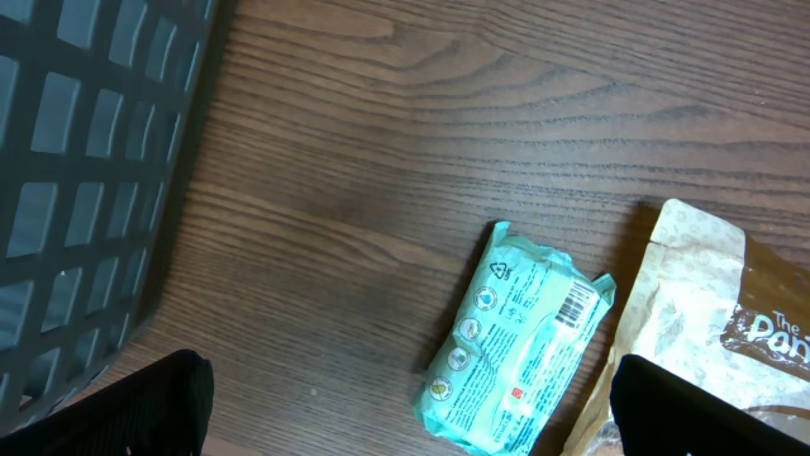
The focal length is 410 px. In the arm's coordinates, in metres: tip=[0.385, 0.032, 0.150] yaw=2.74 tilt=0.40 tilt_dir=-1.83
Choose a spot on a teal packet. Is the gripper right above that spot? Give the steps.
Teal packet: pixel (533, 310)
Spot straight below the gripper: (419, 269)
Gap right in the image: about 0.063 m
Gap up in the image: about -0.018 m
Image right, in the arm's axes = (cos(yaw), sin(yaw)) = (cos(2.74), sin(2.74)) = (-0.920, 0.391)
Image up, in the arm's axes = (-sin(yaw), cos(yaw)) = (-0.391, -0.920)
Move = gap right * image right + gap up * image up = 0.063 * (-0.920, 0.391) + (-0.018) * (-0.391, -0.920) = (-0.051, 0.041) m
Goal = tip + move = (0.385, 0.032) + (-0.051, 0.041) = (0.334, 0.073) m
Length of the move = sqrt((-0.051)^2 + 0.041^2) = 0.065 m
Lined up (within 0.02 m)? 0.065 >= 0.02, so no
